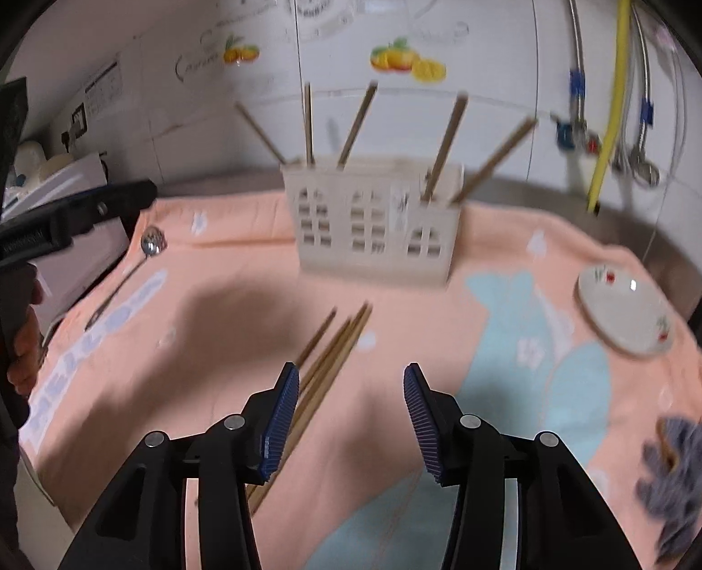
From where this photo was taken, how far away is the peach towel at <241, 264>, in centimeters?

38.9

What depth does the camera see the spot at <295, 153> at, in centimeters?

38.8

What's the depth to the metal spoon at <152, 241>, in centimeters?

44.2

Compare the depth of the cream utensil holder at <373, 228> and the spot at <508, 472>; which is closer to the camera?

spot at <508, 472>

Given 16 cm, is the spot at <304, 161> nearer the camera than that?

no

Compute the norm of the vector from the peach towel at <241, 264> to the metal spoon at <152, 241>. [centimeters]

24.1

